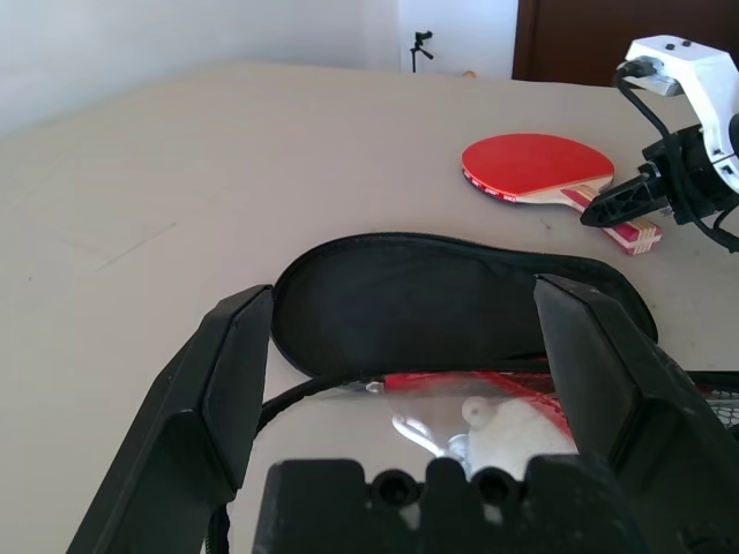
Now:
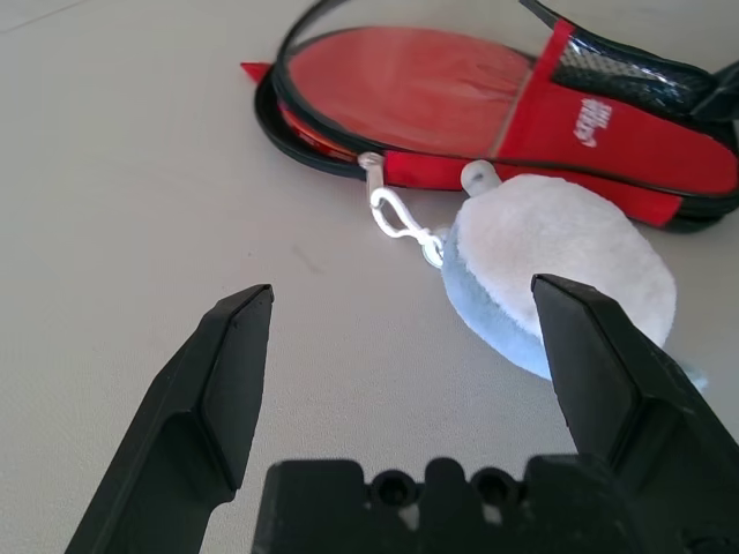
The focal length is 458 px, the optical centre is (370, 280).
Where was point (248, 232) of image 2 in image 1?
[271, 437]
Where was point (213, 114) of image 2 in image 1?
hidden
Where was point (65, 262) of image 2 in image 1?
hidden
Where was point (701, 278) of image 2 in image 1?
hidden
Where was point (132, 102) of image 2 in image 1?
[168, 322]
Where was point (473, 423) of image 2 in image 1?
out of view
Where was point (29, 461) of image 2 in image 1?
out of view
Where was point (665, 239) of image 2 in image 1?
hidden
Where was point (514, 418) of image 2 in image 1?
out of view
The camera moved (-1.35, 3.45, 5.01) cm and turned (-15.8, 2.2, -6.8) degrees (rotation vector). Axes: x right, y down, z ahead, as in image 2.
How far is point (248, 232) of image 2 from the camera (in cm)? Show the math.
Match in image 1: (271, 437)
Lens distortion: small
Corrected for the turn = (271, 437) rotated by (15.8, -2.2, 6.8) degrees = (248, 293)
Parallax in y = 293 - 232 = 61 px
Pixels from centre = 293 - 280 = 13 px
Depth = (focal length * move down - pixels from centre * move ahead) / parallax = (458 * 3.45 - 13 * 5.01) / 61 = (1580.1 - 65.13) / 61 = 1514.97 / 61 = 24.8 cm
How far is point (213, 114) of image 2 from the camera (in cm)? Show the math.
Match in image 1: hidden, so can't triangulate
Depth by eye ~ 30.4 cm
